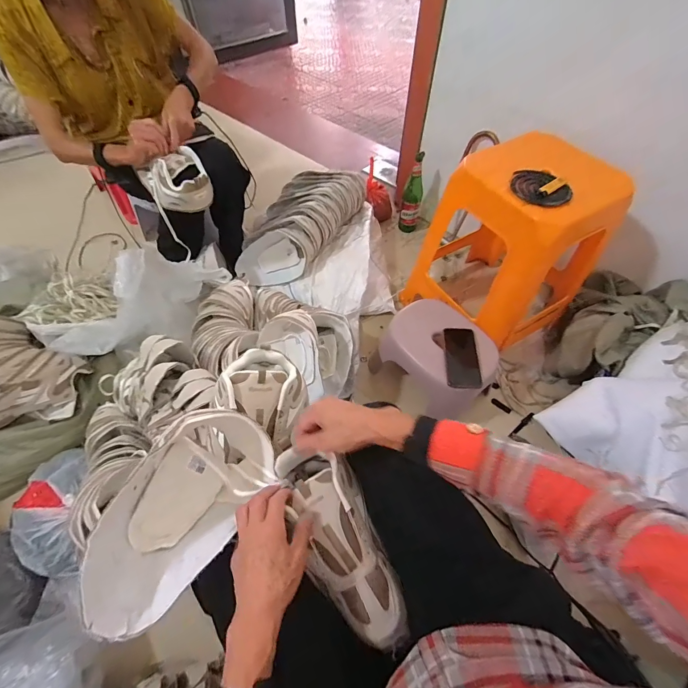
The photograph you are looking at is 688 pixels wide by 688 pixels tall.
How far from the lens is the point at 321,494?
0.438 metres

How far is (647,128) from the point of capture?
3.632 feet

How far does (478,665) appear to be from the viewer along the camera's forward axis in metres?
0.323

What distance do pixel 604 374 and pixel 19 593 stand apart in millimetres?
1421

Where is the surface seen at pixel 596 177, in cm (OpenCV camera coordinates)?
(51.0, -33.6, 69.7)

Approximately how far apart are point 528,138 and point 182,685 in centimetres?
127.4

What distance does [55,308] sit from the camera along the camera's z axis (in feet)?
3.218

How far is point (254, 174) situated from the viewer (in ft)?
4.219

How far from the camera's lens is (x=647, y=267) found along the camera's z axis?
3.559 feet

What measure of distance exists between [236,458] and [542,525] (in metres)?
0.410

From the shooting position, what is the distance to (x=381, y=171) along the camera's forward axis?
1.618 metres

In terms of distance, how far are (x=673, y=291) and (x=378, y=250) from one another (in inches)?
33.48

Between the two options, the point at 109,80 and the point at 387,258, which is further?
the point at 387,258

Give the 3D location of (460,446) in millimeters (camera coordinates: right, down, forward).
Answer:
(118, 105, 347)

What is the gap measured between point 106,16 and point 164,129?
306 millimetres

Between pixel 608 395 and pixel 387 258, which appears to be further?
pixel 387 258

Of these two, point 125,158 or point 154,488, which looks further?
point 125,158

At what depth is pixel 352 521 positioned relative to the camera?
1.424 feet

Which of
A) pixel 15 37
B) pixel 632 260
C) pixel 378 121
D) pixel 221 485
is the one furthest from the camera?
pixel 378 121

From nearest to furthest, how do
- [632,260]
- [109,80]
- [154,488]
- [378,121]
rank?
1. [154,488]
2. [109,80]
3. [632,260]
4. [378,121]

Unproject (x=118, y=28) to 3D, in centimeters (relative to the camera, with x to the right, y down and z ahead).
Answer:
(-57.2, -80.0, 87.4)

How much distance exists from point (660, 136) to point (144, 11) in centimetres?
151.8

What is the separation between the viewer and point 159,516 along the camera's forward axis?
0.395 meters
